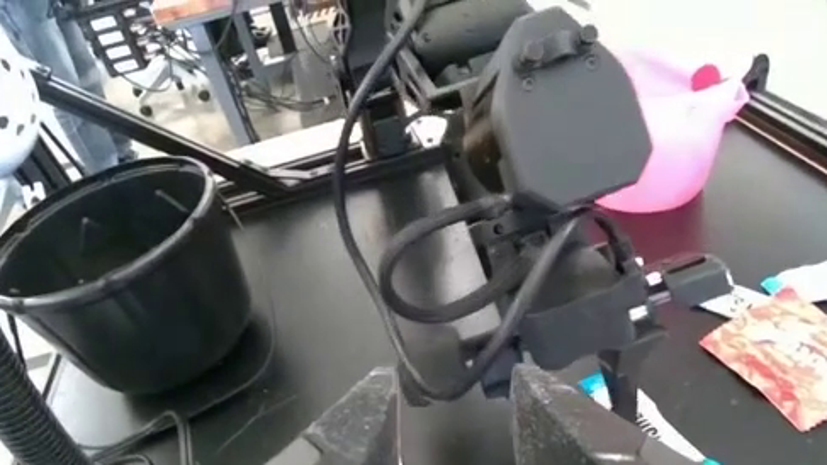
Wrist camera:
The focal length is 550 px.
Question: Splitting the photo into two halves along a vertical line through the gripper, is the pink cup found in the right or left part? Format: JSON
Answer: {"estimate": "right"}

Question: After a quarter turn to the right, which edge would the pink cup be closer to, the top or bottom? Format: JSON
Answer: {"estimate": "bottom"}

